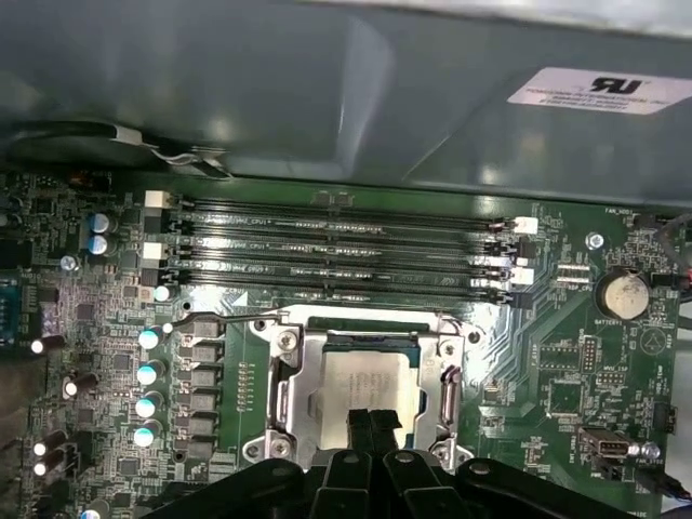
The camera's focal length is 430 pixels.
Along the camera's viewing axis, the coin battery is 7.4 in out.
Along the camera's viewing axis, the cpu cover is 7.3 in out.
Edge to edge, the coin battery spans 0.9 in.
